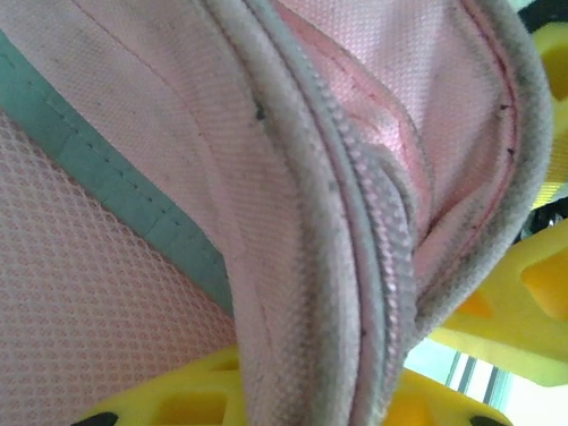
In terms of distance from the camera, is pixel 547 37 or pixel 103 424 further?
pixel 547 37

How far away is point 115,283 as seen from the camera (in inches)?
4.28

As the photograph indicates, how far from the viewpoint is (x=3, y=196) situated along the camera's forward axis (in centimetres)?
10.5

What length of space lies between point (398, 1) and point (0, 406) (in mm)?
120

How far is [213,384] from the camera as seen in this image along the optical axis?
0.241 ft

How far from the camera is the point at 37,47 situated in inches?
3.99

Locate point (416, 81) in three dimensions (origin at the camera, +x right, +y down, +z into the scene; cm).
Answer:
(2.3, -2.3, 7.6)

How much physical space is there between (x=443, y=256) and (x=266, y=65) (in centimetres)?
4.1

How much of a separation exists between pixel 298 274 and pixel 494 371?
0.319m

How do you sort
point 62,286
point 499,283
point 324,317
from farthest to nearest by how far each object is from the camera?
point 62,286, point 499,283, point 324,317

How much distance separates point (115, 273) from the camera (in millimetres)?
109

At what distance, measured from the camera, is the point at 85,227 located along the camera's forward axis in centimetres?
11.0

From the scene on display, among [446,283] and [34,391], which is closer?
[446,283]

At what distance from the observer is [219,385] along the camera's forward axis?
73 mm

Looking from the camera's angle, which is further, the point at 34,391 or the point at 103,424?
the point at 34,391

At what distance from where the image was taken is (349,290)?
0.189 feet

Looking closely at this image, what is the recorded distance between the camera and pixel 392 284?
60mm

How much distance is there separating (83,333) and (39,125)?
51 millimetres

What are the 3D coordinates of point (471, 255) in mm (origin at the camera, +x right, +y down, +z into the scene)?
(30, 7, 70)

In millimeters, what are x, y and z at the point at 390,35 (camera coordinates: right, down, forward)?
(19, -31, 77)

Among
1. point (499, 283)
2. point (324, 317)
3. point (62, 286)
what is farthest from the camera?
point (62, 286)

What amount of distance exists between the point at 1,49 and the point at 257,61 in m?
0.078

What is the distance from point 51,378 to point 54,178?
4.7cm
